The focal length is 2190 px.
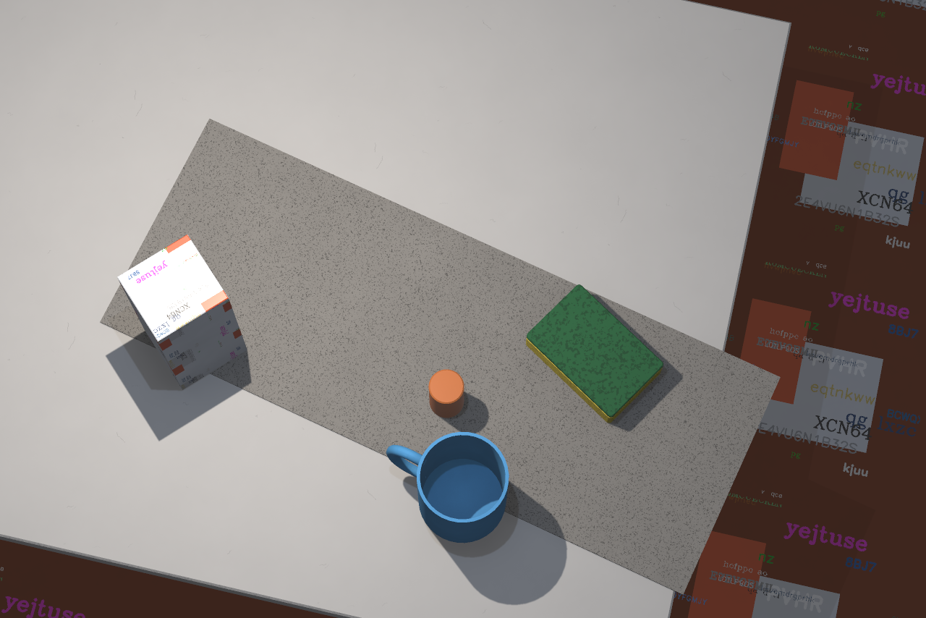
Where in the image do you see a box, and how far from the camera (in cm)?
(184, 311), 192.8 cm

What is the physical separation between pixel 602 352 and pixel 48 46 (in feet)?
2.094

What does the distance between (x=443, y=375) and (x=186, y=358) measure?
23.8 centimetres

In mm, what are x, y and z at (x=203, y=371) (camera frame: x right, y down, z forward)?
(-247, 60, 2084)

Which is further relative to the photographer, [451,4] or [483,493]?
[451,4]

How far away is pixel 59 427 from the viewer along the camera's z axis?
6.853 ft

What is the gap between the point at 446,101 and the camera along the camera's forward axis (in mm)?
2180

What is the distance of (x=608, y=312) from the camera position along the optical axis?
2086mm

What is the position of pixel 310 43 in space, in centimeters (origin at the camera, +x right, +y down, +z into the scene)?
(-15.3, -26.6, 219.6)

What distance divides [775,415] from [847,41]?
1.779ft

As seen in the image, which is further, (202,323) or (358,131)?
(358,131)

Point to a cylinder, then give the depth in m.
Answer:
(446,393), 2.034 m

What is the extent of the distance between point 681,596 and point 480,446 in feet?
2.905

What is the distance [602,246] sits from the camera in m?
2.140

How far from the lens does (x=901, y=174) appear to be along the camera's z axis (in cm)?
297.1

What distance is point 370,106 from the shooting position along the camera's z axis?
7.147ft

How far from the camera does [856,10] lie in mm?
3036

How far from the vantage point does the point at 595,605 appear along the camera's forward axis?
6.709 feet

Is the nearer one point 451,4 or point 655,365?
point 655,365
